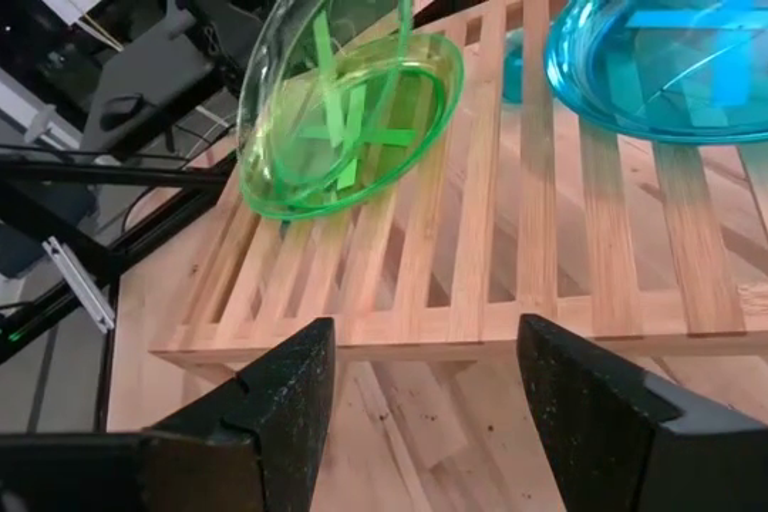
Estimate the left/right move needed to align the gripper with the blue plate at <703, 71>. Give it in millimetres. Roughly 125 mm to the right for the blue plate at <703, 71>.
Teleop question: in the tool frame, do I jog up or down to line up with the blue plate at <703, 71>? For pointing at the blue plate at <703, 71>, the required vertical shift in gripper coordinates is up.
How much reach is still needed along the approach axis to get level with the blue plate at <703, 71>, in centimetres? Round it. Close to 12 cm.
